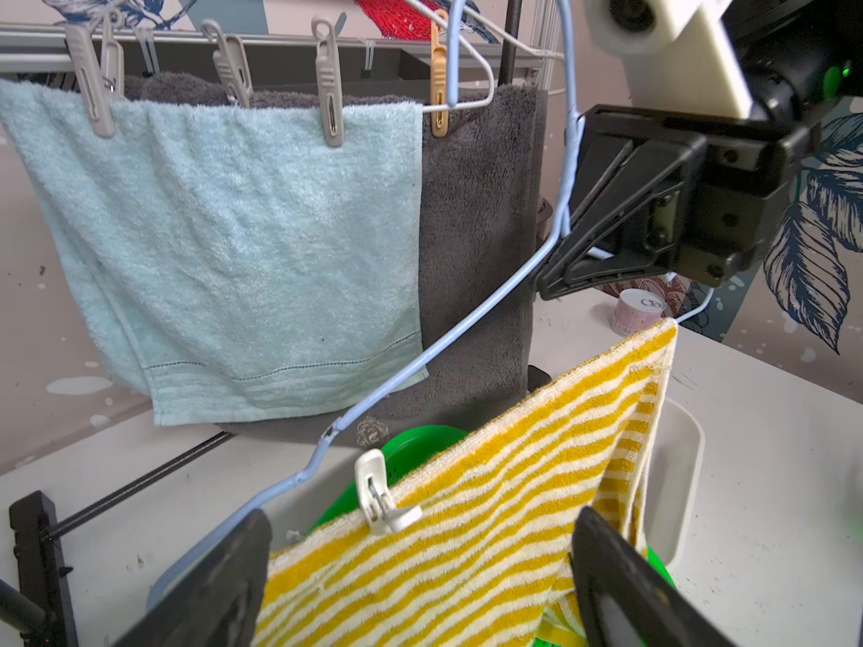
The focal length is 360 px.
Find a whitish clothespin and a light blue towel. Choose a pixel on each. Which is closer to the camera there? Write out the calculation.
Whitish clothespin: at (387, 520), depth ≈ 15.8 cm
Light blue towel: at (236, 236), depth ≈ 28.4 cm
Depths: 15.8 < 28.4
Answer: whitish clothespin
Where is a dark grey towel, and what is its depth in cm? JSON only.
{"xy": [481, 165], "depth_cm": 30.8}
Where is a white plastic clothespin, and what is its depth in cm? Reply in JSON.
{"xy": [229, 57], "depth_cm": 25.5}
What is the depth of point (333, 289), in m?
0.329
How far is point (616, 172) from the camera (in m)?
0.173
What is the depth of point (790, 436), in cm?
50.5
